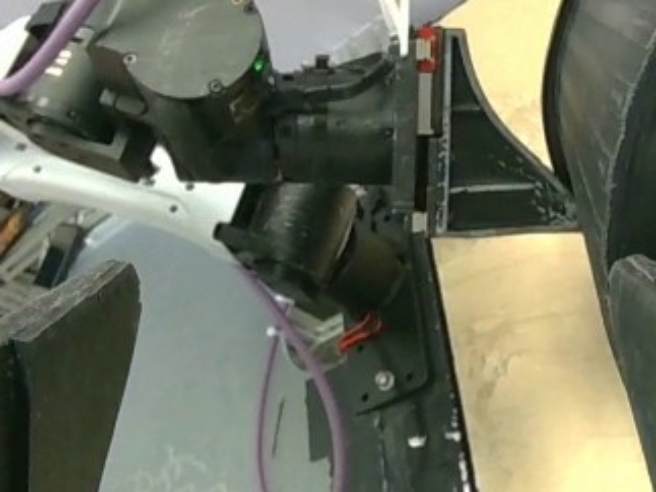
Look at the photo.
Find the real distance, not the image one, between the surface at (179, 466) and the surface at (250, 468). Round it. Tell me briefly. About 0.09 m apart.
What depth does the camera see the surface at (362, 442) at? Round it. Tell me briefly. Around 0.58 m.
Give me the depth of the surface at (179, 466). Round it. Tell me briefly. Close to 0.71 m.
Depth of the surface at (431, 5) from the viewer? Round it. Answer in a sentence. The depth is 0.76 m.
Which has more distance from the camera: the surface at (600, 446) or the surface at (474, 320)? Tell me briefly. The surface at (474, 320), by depth.
